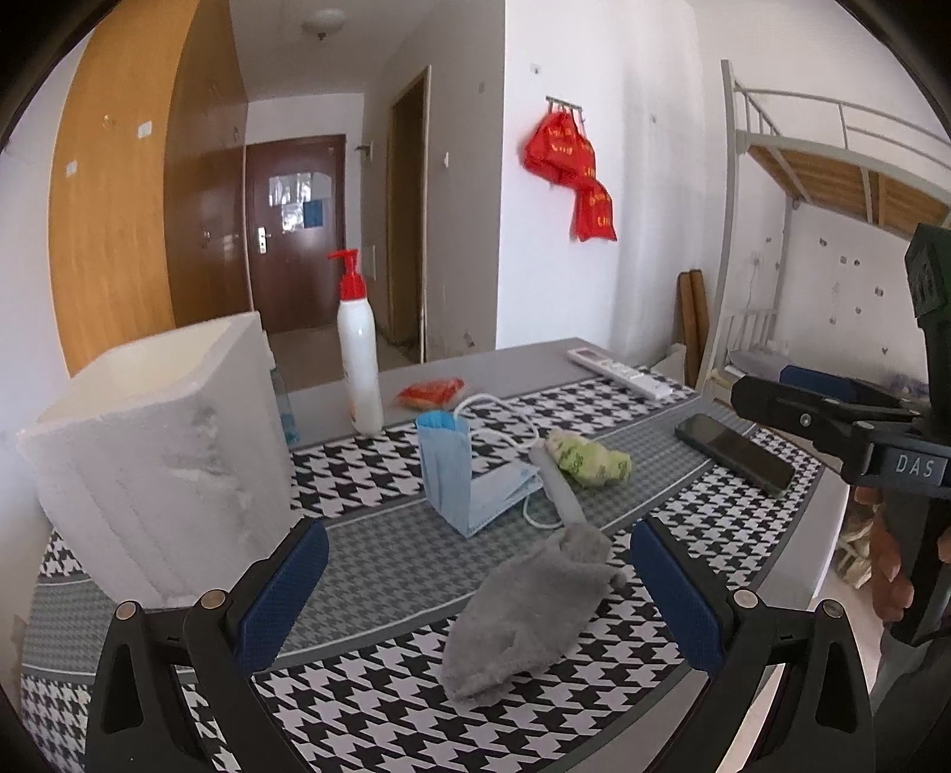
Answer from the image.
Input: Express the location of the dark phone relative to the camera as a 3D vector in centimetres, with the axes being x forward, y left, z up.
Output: 35.0, -30.0, -4.5
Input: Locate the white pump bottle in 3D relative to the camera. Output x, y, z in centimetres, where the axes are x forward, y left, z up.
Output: 35.0, 11.7, 6.2
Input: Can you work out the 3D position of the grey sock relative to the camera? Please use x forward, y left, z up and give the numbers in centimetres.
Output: 21.5, -3.4, -12.2
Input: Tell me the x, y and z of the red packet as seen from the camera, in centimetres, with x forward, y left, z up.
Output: 44.0, 5.6, 2.5
